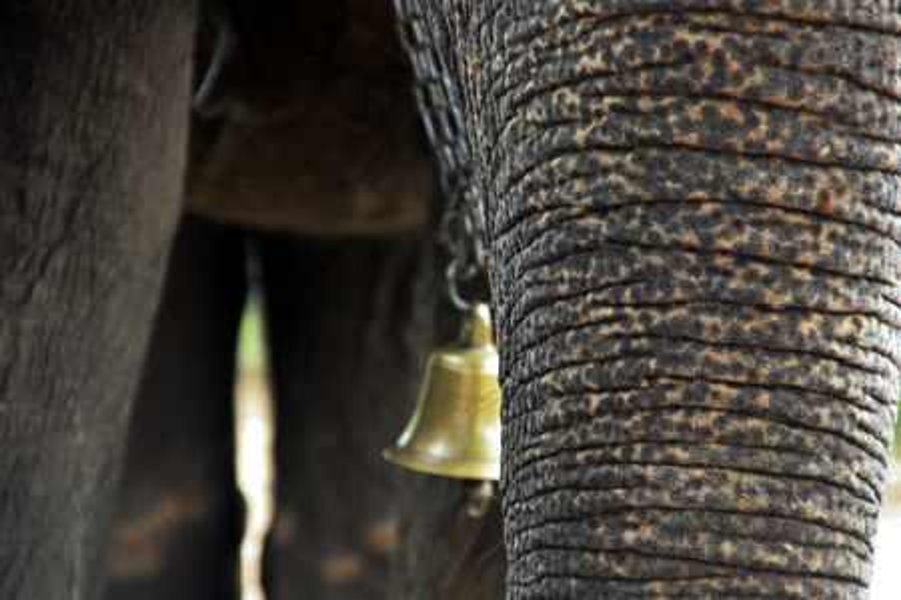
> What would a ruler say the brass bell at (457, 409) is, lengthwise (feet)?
0.4 feet
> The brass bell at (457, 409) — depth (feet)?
5.9 feet
